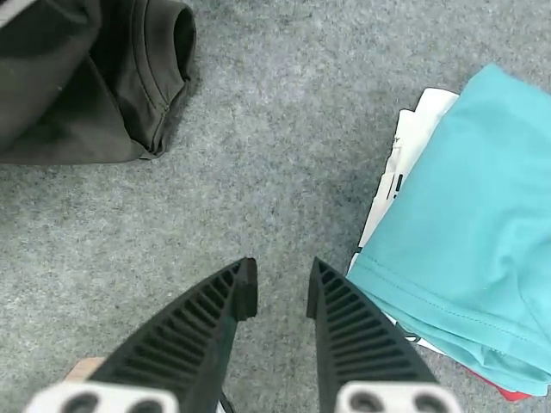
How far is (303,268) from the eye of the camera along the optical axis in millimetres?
269

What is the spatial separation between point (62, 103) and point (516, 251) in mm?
291

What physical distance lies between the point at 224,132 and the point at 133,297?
0.401 feet

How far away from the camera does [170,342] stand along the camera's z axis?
0.304 ft

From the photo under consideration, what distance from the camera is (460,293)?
234 mm

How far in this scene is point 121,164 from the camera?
0.824 feet

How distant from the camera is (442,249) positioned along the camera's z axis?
0.769 ft

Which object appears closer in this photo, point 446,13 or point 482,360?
point 482,360

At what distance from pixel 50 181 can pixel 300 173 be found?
6.31 inches

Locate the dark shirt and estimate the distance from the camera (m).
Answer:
(104,77), 0.248 m

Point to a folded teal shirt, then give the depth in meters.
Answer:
(473, 249), 0.235 meters

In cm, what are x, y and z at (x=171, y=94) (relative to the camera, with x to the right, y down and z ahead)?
(-6.6, -7.2, 25.6)

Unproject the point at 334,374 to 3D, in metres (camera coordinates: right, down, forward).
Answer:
(0.013, 0.037, 0.085)

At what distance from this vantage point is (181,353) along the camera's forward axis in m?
0.09

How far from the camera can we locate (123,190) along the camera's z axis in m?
0.25

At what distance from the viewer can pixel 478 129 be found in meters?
0.24

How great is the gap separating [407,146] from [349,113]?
47mm
